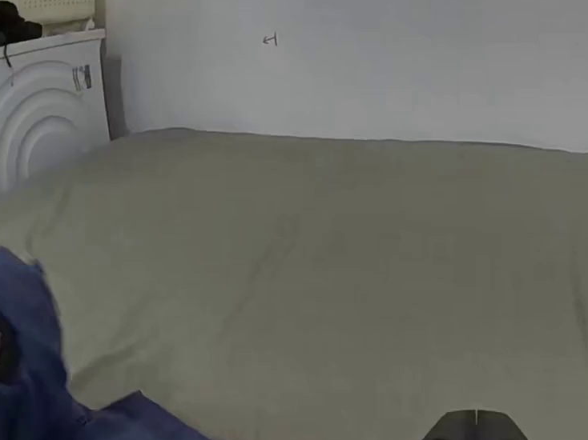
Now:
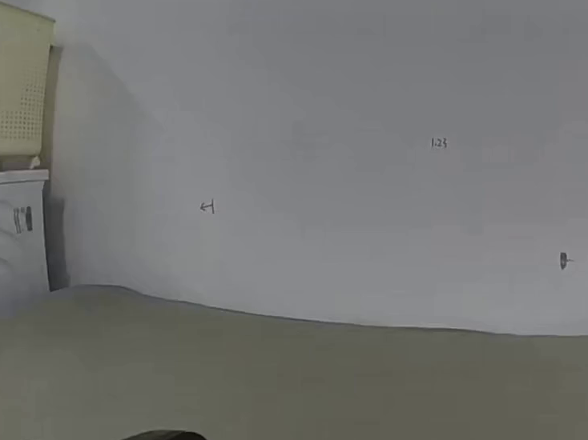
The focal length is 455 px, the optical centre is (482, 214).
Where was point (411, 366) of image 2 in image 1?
[477, 167]
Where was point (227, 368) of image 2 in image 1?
[300, 171]
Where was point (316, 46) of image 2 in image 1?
out of view
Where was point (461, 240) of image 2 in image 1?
[523, 59]
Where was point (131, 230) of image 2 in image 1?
[192, 72]
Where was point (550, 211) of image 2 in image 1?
out of view
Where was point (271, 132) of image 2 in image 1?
out of view
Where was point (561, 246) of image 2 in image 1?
out of view
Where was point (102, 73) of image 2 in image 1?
out of view
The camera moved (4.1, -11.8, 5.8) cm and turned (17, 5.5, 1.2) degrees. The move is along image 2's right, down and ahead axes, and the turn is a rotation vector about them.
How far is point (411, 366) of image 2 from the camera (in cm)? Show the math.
Match in image 1: (477, 167)
Lens distortion: too large to triangulate
Estimated depth ≈ 86.0 cm
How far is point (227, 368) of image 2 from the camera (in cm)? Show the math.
Match in image 1: (300, 171)
Lens distortion: too large to triangulate
Estimated depth ≈ 73.7 cm
